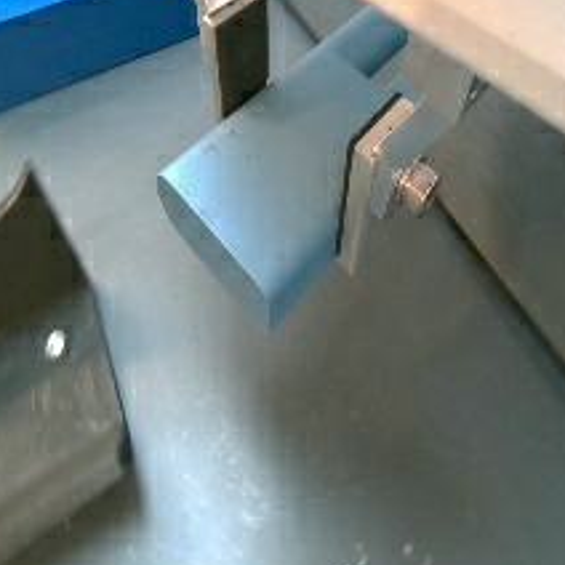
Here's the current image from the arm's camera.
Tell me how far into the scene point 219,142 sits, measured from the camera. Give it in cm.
That's 14 centimetres.

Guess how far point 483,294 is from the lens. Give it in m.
It's 0.24 metres away.

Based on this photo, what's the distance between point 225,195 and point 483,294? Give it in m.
Around 0.17 metres, point to point.

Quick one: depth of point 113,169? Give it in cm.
Depth: 29 centimetres.

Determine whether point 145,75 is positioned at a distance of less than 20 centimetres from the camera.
no

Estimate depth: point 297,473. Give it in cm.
Point 297,473 sits about 20 centimetres away.

